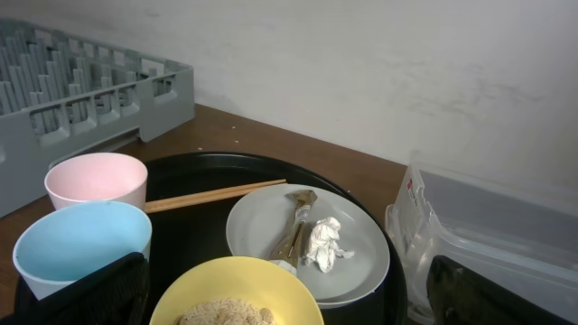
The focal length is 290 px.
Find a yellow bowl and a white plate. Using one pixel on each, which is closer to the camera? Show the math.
Yellow bowl: pixel (247, 279), depth ≈ 24.9 cm
White plate: pixel (262, 212), depth ≈ 37.3 cm
Compare the depths: 24.9 < 37.3
Closer: yellow bowl
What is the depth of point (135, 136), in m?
0.475
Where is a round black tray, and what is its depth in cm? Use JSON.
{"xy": [190, 240], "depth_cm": 31.9}
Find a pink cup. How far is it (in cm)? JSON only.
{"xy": [103, 176], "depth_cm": 28.2}
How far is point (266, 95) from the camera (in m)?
0.632
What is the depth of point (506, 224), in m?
0.408
